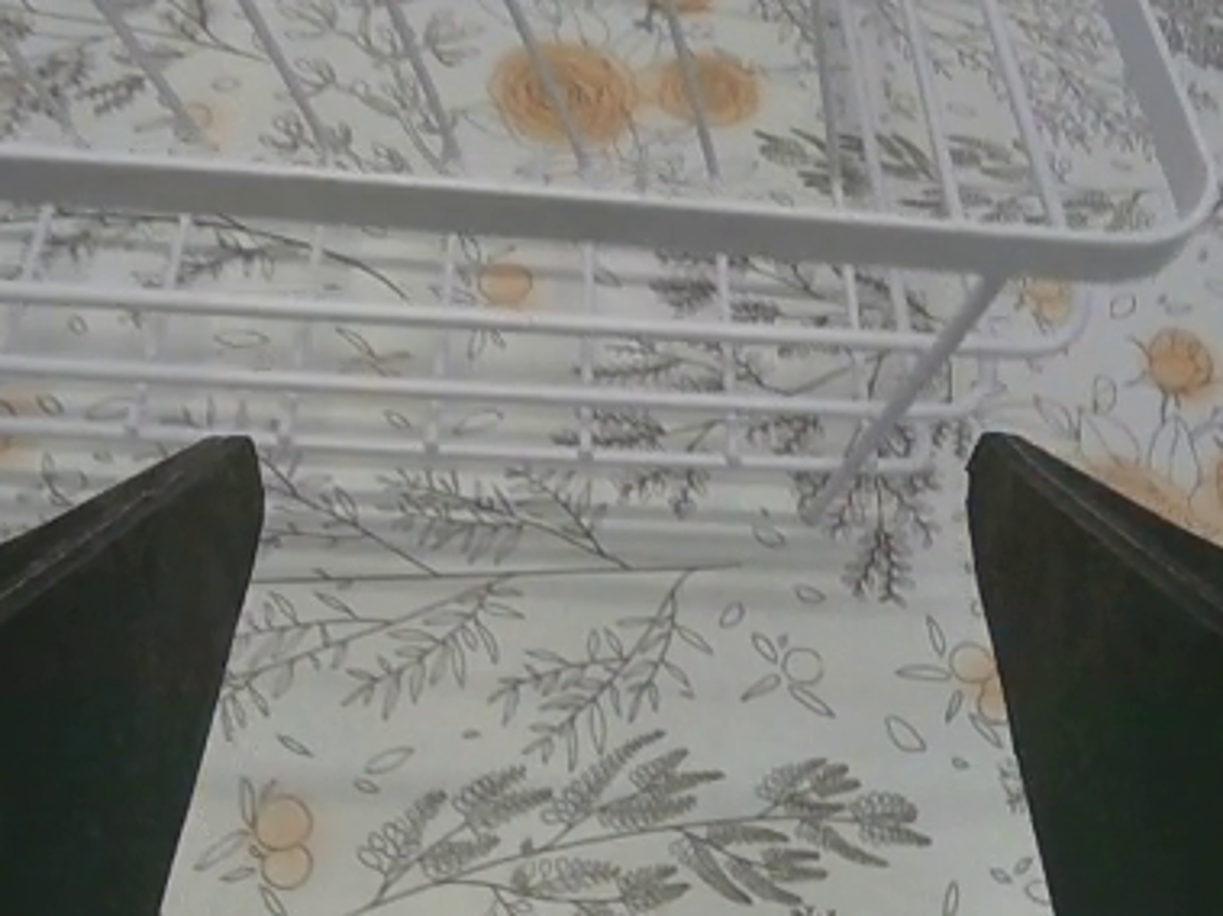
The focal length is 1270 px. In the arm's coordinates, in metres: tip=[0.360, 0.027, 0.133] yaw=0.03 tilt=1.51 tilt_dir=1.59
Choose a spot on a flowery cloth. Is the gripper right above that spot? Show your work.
Flowery cloth: pixel (601, 766)
Where the gripper would land: (542, 770)
Gap right in the picture ≈ 0.011 m
Gap up in the picture ≈ 0.001 m
Picture right, in the arm's axes = (cos(yaw), sin(yaw)) = (cos(0.03), sin(0.03)) = (1.000, 0.030)
Picture up, in the arm's axes = (-sin(yaw), cos(yaw)) = (-0.030, 1.000)
Move = gap right × picture right + gap up × picture up = 0.011 × (1.000, 0.030) + 0.001 × (-0.030, 1.000) = (0.011, 0.001) m
New position = tip + move = (0.360, 0.027) + (0.011, 0.001) = (0.371, 0.028) m
Distance to move = √(0.011² + 0.001²) = 0.011 m
Lined up (within 0.02 m)? 0.011 < 0.02, so yes
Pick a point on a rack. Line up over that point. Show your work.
Rack: pixel (385, 33)
Where the gripper would land: (542, 770)
Gap right in the picture ≈ -0.052 m
Gap up in the picture ≈ 0.196 m
Picture right, in the arm's axes = (cos(yaw), sin(yaw)) = (cos(0.03), sin(0.03)) = (1.000, 0.030)
Picture up, in the arm's axes = (-sin(yaw), cos(yaw)) = (-0.030, 1.000)
Move = gap right × picture right + gap up × picture up = -0.052 × (1.000, 0.030) + 0.196 × (-0.030, 1.000) = (-0.058, 0.194) m
New position = tip + move = (0.360, 0.027) + (-0.058, 0.194) = (0.302, 0.221) m
Distance to move = √((-0.058)² + 0.194²) = 0.202 m
Lined up to begin with (within 0.02 m)? 0.202 ≥ 0.02, so no
